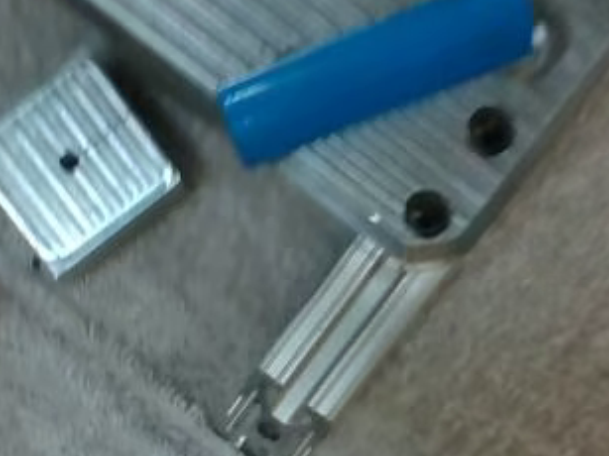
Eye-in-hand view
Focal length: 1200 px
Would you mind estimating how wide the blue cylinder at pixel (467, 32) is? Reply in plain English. It measures about 17 millimetres.
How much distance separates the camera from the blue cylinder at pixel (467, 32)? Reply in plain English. The blue cylinder at pixel (467, 32) sits about 245 millimetres away.
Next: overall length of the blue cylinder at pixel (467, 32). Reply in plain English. I'd put the blue cylinder at pixel (467, 32) at 66 millimetres.
